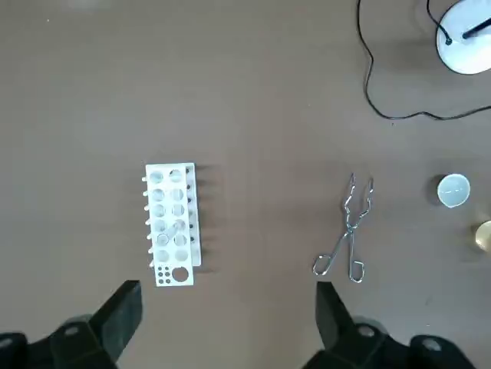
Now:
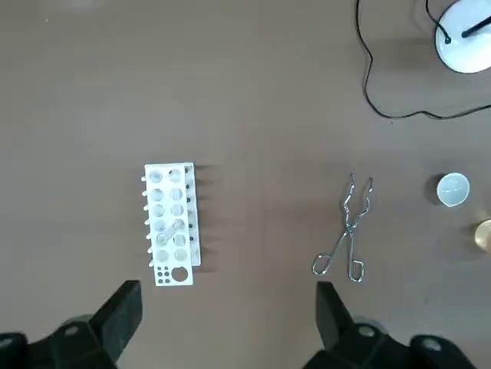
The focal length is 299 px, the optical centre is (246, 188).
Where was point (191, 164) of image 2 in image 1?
[192, 164]
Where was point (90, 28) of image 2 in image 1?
[91, 28]
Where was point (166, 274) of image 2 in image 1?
[167, 274]
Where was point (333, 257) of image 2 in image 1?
[333, 257]
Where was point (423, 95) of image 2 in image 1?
[424, 96]
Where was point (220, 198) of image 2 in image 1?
[221, 199]
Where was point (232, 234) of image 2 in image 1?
[232, 235]
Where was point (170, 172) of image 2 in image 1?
[171, 172]
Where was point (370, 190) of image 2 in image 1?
[371, 190]
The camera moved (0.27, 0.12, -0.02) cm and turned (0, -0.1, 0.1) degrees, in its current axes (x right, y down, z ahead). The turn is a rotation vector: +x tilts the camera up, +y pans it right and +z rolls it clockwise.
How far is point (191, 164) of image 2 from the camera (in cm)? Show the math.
Same point in image 1: (192, 164)
Lens distortion: small
With the camera's turn undone = (192, 164) rotated by (0, 0.1, -0.1) degrees = (192, 164)
Shift in x = 192 - 191 = 1 px, too small to triangulate
Depth by eye: about 60.9 cm
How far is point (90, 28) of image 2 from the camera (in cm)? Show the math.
Same point in image 1: (91, 28)
Lens distortion: small
With the camera's turn undone = (91, 28) rotated by (0, 0.1, -0.1) degrees = (91, 28)
Shift in x = 91 - 90 = 1 px, too small to triangulate
Depth by eye: about 57.6 cm
